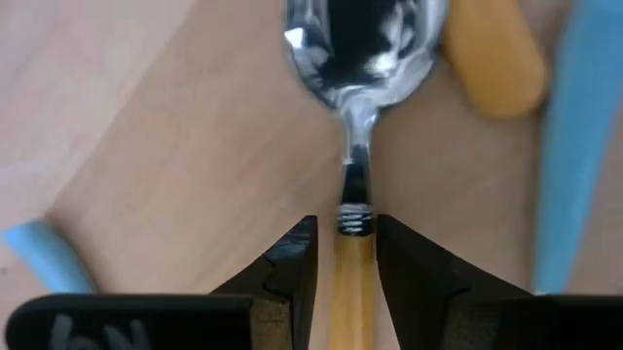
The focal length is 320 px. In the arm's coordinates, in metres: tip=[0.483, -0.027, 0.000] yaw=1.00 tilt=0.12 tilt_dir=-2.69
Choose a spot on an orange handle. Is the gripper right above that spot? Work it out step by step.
Orange handle: at (352, 291)
Where the gripper would land: (343, 232)
Error right in the image ≈ 0.003 m
Error up in the image ≈ -0.014 m
Image right, in the arm's axes = (cos(yaw), sin(yaw)) = (cos(1.00), sin(1.00)) = (0.540, 0.841)
Image up, in the arm's axes = (-sin(yaw), cos(yaw)) = (-0.841, 0.540)
Move = error right · image right + error up · image up = 0.003 · (0.540, 0.841) + (-0.014) · (-0.841, 0.540) = (0.013, -0.005) m
Target = tip + move = (0.483, -0.027) + (0.013, -0.005) = (0.496, -0.032) m
Distance to move = √(0.013² + (-0.005)²) = 0.014 m
Lined up (within 0.02 m)? 0.014 < 0.02, so yes
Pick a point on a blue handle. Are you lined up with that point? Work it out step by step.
Blue handle: at (584, 146)
Where the gripper would land: (343, 232)
Error right in the image ≈ 0.064 m
Error up in the image ≈ 0.033 m
Image right, in the arm's axes = (cos(yaw), sin(yaw)) = (cos(1.00), sin(1.00)) = (0.540, 0.841)
Image up, in the arm's axes = (-sin(yaw), cos(yaw)) = (-0.841, 0.540)
Move = error right · image right + error up · image up = 0.064 · (0.540, 0.841) + 0.033 · (-0.841, 0.540) = (0.007, 0.072) m
Target = tip + move = (0.483, -0.027) + (0.007, 0.072) = (0.490, 0.045) m
Distance to move = √(0.007² + 0.072²) = 0.072 m
Lined up (within 0.02 m)? 0.072 ≥ 0.02, so no
